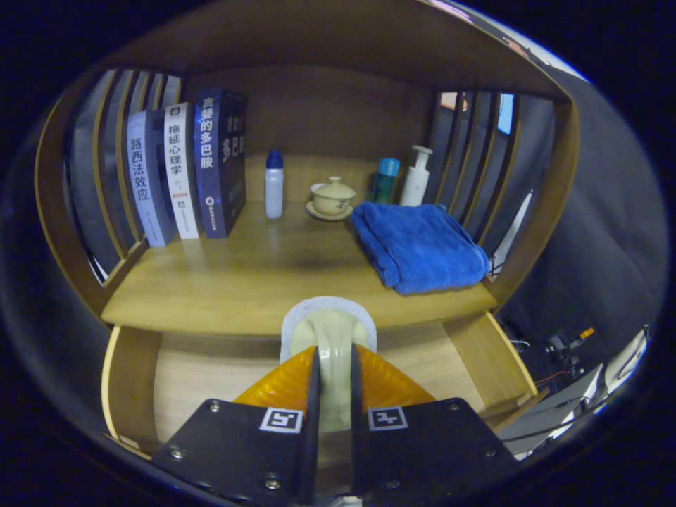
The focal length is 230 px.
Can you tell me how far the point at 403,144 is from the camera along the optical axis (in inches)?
17.50

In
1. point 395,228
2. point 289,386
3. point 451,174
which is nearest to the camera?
point 289,386

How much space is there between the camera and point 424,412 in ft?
0.18

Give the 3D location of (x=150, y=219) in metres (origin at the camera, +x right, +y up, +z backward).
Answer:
(-0.281, 0.063, -0.258)

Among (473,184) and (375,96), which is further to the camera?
(375,96)

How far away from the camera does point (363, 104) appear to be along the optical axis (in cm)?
37.4

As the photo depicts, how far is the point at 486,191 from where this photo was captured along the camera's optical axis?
0.30 m

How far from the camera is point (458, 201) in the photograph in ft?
1.23

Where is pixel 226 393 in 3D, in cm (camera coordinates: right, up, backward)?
(-14.9, -21.0, -22.4)

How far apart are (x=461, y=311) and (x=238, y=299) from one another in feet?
0.88

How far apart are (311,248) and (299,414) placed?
0.29 meters

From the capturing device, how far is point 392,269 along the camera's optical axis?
26.3cm

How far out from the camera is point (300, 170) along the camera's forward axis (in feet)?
1.46

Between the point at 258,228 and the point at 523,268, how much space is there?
0.41 m

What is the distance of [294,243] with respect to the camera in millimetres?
343

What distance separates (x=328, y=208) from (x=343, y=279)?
0.552ft

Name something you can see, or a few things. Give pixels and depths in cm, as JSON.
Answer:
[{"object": "wooden cabinet", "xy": [304, 282], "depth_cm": 27.0}, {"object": "folded blue towel", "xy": [420, 246], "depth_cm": 27.4}, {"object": "small white bottle", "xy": [274, 184], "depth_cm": 36.1}, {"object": "pump bottle", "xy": [416, 177], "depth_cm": 42.0}, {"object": "lidded teacup", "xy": [334, 197], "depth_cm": 37.5}]

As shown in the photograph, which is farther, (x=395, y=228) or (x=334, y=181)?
(x=334, y=181)
